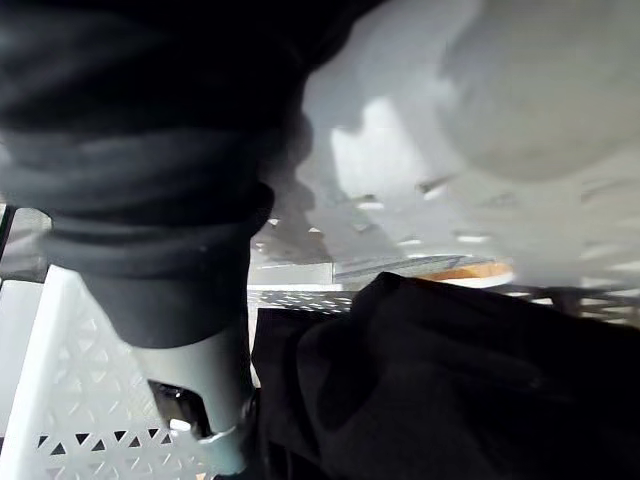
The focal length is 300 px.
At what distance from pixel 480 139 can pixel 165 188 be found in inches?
2.17

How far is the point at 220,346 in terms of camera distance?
0.216ft

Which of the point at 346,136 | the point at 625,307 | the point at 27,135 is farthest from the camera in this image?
the point at 625,307

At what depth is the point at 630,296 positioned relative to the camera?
0.265ft

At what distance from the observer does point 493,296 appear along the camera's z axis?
0.10 metres

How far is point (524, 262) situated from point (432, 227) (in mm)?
29

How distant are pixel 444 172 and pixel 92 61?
6.0 cm

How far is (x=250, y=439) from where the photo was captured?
0.284 feet

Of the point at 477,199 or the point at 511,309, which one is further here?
the point at 511,309

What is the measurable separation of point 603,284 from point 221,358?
10.2 centimetres

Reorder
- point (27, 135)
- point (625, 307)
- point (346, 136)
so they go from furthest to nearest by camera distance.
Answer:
point (625, 307), point (346, 136), point (27, 135)

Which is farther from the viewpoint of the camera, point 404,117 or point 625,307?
point 625,307

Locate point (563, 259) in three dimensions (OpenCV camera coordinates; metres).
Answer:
(0.064, 0.002, 0.077)

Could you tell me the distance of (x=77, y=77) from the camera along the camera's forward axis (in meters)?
0.04

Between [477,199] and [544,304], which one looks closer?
[477,199]

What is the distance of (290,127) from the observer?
65 mm

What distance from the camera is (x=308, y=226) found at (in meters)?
0.10

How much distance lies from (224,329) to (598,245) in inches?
3.39

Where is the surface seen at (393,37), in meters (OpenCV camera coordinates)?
(0.012, -0.033, 0.046)

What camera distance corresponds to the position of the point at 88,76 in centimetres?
3.8

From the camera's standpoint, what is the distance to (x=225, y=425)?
0.248 feet

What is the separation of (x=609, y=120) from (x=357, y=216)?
0.05 m

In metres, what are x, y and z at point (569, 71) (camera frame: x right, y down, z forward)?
(0.036, -0.025, 0.041)
